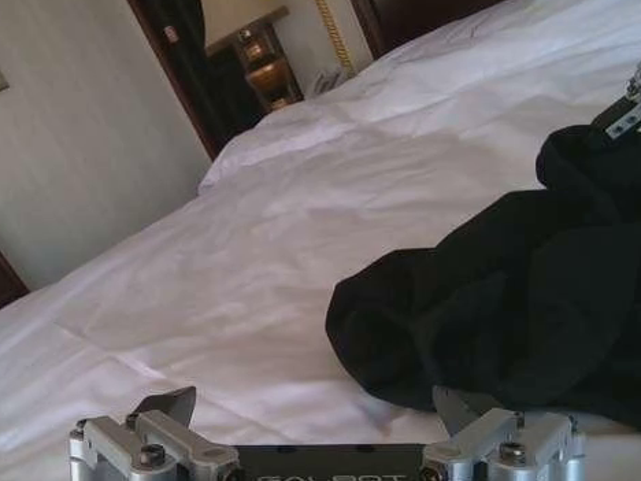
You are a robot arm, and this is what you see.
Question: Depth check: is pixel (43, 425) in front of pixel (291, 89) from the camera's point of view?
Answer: Yes.

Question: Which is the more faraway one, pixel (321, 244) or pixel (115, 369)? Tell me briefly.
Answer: Looks like pixel (321, 244).

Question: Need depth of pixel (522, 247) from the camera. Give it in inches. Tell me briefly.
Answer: Approximately 14.4 inches.

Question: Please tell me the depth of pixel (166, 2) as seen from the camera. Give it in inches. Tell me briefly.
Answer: Close to 134.6 inches.

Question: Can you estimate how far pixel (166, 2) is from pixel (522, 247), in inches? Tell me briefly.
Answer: roughly 140.8 inches

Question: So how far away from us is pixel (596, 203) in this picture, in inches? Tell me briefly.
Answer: Maybe 15.2 inches.

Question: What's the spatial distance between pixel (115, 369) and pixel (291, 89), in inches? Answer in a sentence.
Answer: I'd say 86.8 inches.

